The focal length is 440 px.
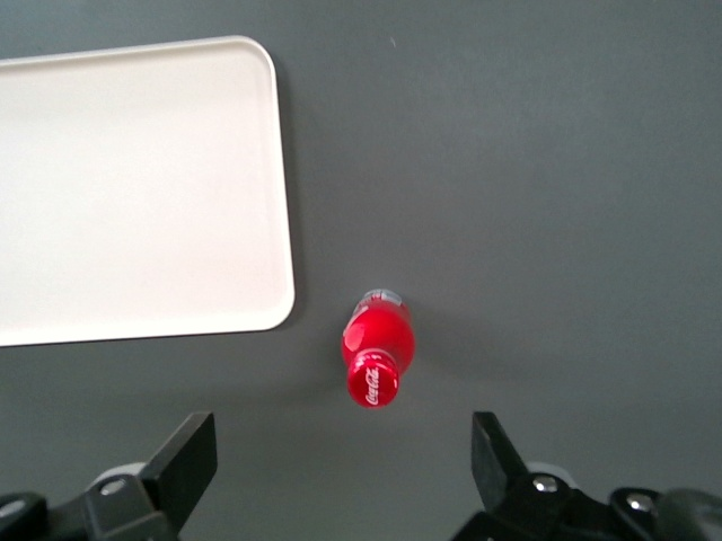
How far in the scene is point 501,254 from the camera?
0.407 metres

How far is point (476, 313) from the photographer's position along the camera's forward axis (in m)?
0.412

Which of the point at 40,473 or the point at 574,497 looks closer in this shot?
the point at 574,497

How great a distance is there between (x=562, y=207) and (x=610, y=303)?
10.2 centimetres

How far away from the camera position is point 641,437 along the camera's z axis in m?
0.415

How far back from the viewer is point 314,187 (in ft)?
1.342

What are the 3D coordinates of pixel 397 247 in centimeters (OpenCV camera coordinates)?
(3.0, -2.2, 41.0)

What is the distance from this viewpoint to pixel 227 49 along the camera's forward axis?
1.316 feet

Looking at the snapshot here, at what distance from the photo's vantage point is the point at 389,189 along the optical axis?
40.6cm

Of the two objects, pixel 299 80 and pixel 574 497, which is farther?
pixel 299 80

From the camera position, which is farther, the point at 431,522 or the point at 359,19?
the point at 431,522

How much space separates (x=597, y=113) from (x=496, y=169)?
0.104 meters

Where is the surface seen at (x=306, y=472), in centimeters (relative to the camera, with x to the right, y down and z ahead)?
(-5.9, 20.1, 43.0)

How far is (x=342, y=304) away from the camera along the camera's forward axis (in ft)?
1.366

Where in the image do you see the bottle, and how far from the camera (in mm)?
(378, 357), 237 mm

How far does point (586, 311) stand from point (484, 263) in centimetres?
10.7

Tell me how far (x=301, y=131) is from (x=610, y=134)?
0.285 meters

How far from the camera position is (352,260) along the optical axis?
1.354 ft

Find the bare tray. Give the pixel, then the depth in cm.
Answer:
(135,192), 41.5 cm
